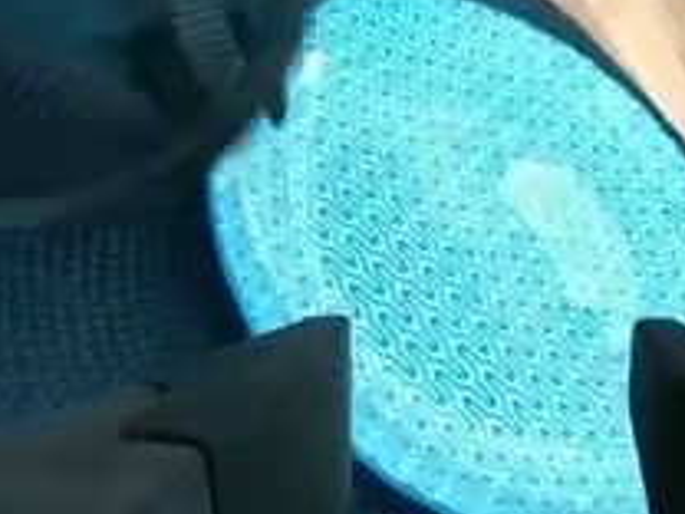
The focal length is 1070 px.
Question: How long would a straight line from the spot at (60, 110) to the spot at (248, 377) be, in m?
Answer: 0.250

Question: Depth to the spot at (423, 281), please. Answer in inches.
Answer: 13.7

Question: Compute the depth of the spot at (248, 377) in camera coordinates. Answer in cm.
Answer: 8.9

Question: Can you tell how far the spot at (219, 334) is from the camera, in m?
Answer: 0.316

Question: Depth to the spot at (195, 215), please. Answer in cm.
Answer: 33.2

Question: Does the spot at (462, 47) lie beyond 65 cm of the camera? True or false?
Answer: false

